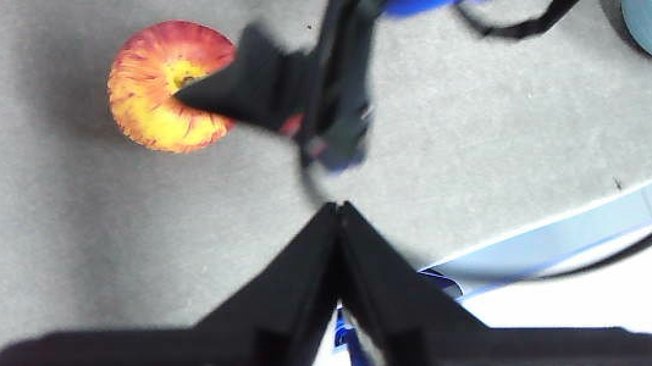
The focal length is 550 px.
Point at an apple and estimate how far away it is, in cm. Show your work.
Pixel: (172, 53)
Edge pixels: (170, 151), (172, 21)
Apparent span = √((172 - 170)² + (151 - 21)²) = 130 px
Physical span ≈ 7.1 cm
Distance from the camera = focal length · physical span / apparent span = 550 · 7.1 / 130 = 30.0 cm
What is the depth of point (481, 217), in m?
0.399
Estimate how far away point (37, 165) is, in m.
0.320
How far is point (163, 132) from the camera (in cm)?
29.1
